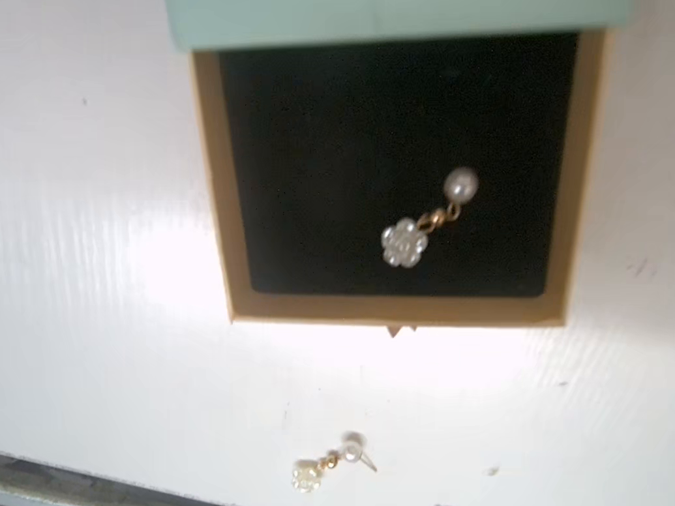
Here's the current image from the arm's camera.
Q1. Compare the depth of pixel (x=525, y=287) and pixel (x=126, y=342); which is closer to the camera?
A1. That would be pixel (x=525, y=287).

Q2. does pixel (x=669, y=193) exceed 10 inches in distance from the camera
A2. no

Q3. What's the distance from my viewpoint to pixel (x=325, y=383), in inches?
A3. Around 6.1 inches.

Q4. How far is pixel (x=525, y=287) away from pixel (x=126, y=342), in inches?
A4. I'd say 5.3 inches.

